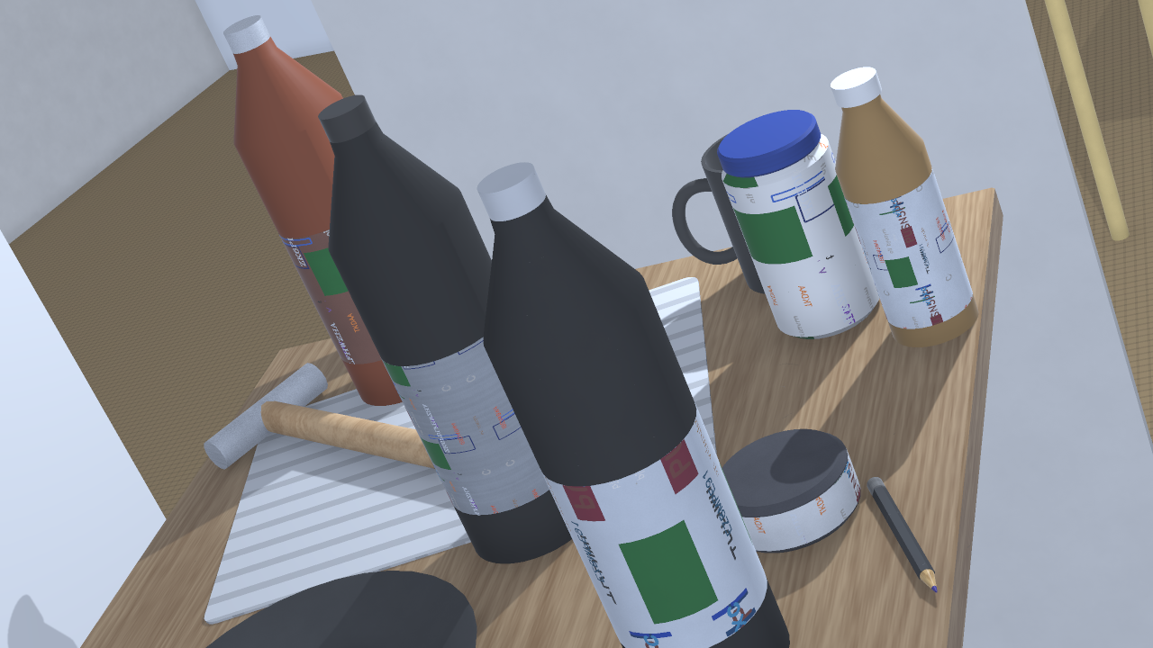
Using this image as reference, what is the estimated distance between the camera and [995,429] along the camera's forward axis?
1953 mm

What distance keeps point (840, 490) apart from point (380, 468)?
1.357 ft

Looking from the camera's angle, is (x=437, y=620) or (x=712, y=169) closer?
(x=437, y=620)

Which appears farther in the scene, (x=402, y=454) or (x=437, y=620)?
(x=402, y=454)

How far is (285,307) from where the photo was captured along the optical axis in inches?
159.84

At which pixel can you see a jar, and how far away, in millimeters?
(797, 224), 1282 millimeters

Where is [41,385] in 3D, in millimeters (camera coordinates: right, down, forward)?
(-475, 55, 1695)

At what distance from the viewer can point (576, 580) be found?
118.2 centimetres

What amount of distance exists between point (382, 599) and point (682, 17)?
77.3cm

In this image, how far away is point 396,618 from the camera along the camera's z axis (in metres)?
1.202

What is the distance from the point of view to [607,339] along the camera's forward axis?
929mm

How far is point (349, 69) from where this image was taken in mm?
1906

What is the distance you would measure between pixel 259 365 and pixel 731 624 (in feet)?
9.595

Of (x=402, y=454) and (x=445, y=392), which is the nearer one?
(x=445, y=392)

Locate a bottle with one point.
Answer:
(435,330)

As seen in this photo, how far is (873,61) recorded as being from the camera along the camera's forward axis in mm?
1773

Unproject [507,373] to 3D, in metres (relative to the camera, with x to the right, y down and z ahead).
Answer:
(-0.034, 0.025, 0.948)

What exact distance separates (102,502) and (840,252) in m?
0.784

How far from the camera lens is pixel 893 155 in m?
1.208
